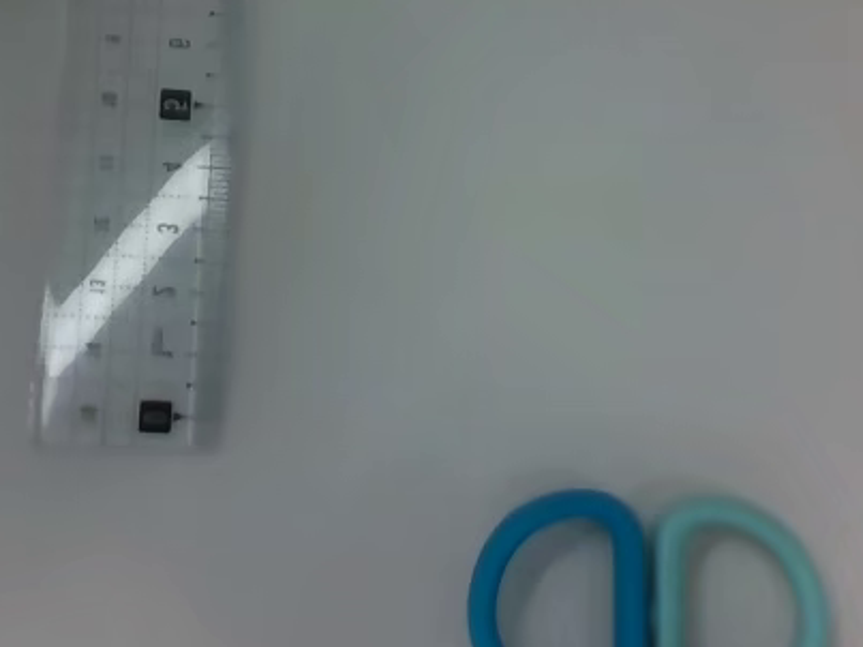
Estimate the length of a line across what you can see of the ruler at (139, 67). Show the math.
Real size ≈ 2.8 cm
Edges: (68, 64), (232, 73)
Size in the image = sqrt((232 - 68)^2 + (73 - 64)^2) = 164 px
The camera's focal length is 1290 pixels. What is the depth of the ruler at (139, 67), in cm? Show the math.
Depth = focal length * real size / size in the image = 1290 * 2.8 / 164 = 22.0 cm
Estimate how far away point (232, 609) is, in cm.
20.3
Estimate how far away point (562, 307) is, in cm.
20.9
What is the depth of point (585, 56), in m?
0.215
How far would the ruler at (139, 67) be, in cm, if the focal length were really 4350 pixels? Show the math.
Depth = focal length * real size / size in the image = 4350 * 2.8 / 164 = 74.3 cm
